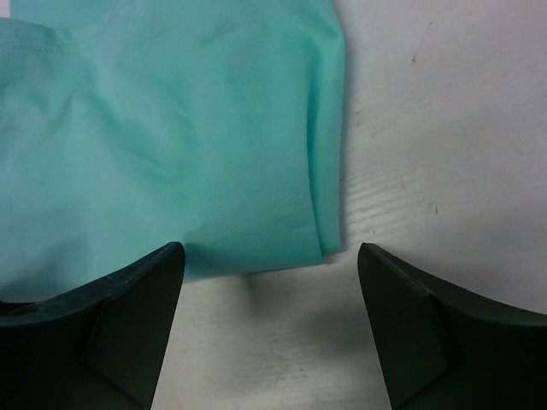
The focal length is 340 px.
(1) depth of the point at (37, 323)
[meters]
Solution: About 0.062 meters.
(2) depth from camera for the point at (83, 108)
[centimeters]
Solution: About 20.7 centimeters.
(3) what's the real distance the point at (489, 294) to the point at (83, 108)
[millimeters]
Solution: About 237 millimeters.
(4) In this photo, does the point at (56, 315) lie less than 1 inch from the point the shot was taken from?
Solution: No.
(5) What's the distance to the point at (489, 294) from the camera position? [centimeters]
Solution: About 13.3 centimeters.
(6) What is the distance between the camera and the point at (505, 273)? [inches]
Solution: About 5.2 inches.
